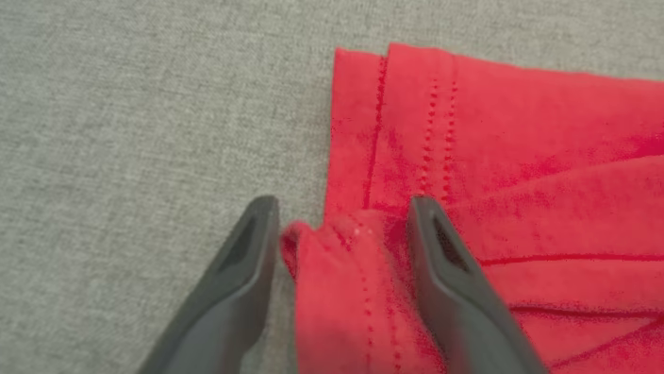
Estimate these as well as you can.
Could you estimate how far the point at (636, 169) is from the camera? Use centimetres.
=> about 10 centimetres
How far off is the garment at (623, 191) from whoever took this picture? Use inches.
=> about 4 inches
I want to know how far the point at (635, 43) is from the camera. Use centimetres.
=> about 15 centimetres
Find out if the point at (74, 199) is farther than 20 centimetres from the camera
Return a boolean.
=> false
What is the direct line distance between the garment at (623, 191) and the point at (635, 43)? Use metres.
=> about 0.08 metres
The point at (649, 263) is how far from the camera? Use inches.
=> about 4 inches
